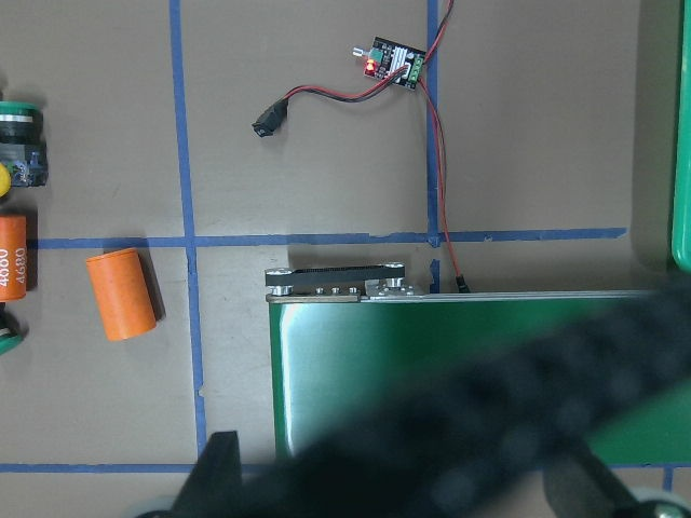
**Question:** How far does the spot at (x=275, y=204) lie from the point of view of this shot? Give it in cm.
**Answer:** The spot at (x=275, y=204) sits about 48.9 cm away.

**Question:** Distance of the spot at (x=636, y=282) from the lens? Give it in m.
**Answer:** Roughly 0.490 m.

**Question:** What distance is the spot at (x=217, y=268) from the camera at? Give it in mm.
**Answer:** Roughly 500 mm from the viewpoint.

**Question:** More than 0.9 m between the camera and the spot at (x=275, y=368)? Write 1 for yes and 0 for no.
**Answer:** 0

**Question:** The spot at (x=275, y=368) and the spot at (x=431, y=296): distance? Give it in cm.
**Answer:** The distance is about 14.9 cm.

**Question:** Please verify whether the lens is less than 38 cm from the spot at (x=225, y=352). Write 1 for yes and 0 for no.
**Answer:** 0

